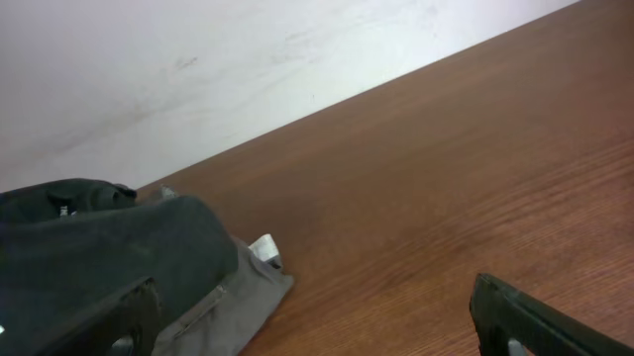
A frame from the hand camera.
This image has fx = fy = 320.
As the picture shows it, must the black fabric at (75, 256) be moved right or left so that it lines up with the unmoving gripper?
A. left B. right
B. right
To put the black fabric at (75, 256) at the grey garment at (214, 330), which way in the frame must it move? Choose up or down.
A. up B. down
B. down
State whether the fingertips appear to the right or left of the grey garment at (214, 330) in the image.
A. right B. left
A. right
